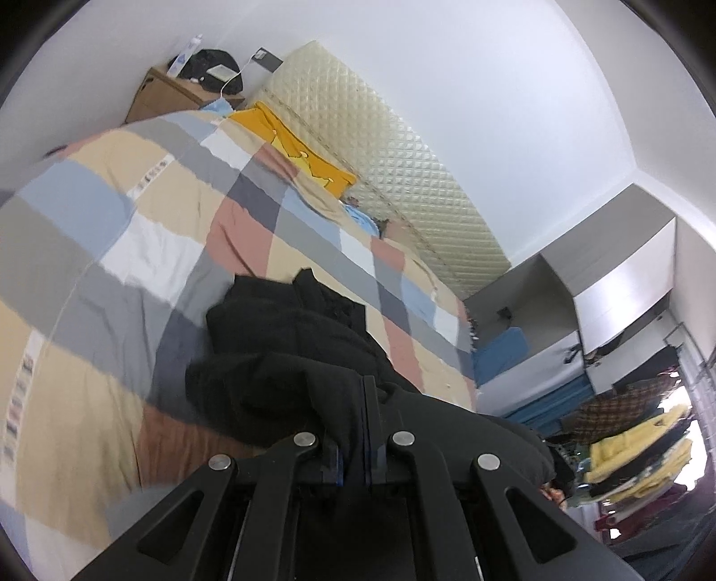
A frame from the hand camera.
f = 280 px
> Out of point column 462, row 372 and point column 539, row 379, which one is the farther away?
point column 539, row 379
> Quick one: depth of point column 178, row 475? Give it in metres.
0.26 metres
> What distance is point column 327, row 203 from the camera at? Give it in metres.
1.02 metres
